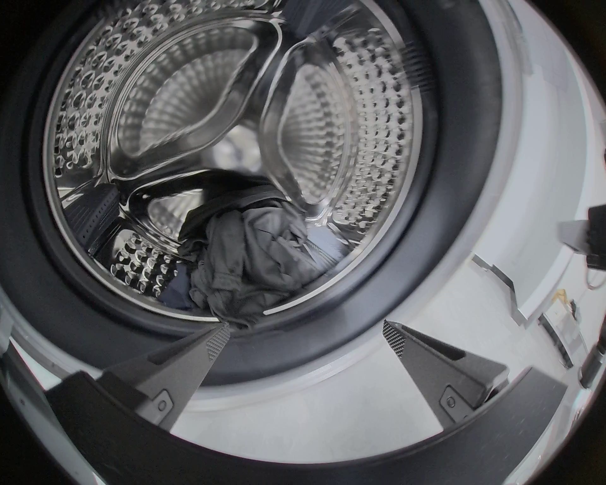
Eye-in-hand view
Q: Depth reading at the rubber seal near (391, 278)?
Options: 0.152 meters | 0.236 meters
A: 0.152 meters
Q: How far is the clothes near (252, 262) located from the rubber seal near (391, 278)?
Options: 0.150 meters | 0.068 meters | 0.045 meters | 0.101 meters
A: 0.150 meters
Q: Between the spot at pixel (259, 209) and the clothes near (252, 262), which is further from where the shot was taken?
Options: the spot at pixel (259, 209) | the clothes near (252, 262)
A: the spot at pixel (259, 209)
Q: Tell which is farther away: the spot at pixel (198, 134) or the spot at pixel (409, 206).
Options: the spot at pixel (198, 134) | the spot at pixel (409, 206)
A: the spot at pixel (198, 134)
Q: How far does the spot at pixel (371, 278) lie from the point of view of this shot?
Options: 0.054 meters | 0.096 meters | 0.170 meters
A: 0.170 meters
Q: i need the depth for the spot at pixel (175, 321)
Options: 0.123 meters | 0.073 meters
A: 0.123 meters
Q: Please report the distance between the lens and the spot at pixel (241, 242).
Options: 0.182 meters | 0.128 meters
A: 0.182 meters
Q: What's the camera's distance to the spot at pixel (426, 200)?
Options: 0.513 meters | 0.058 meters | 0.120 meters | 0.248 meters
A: 0.120 meters
